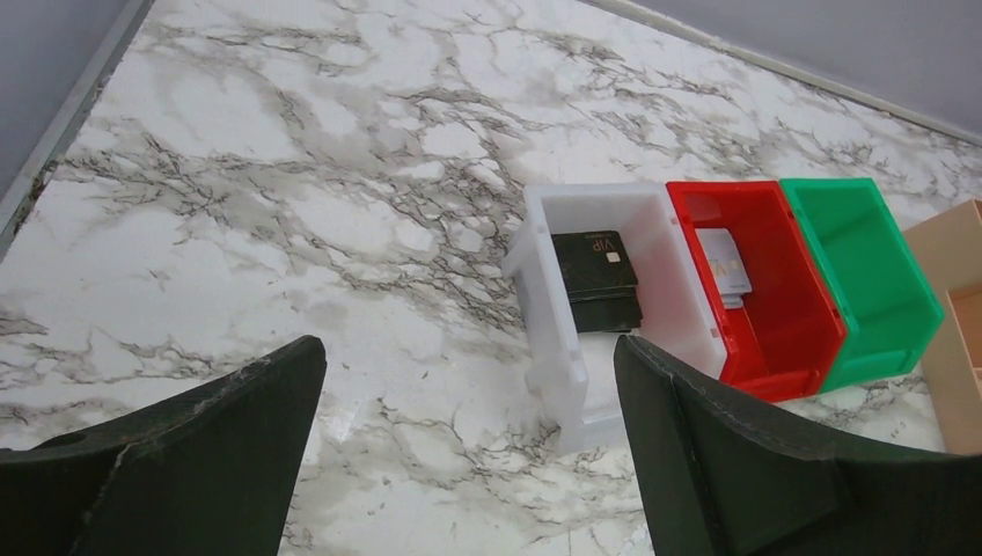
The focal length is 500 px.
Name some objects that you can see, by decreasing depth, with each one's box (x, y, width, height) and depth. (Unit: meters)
- green plastic bin: [779, 178, 165, 214], 0.458 m
- red plastic bin: [667, 181, 180, 221], 0.424 m
- white plastic bin: [503, 183, 223, 270], 0.306 m

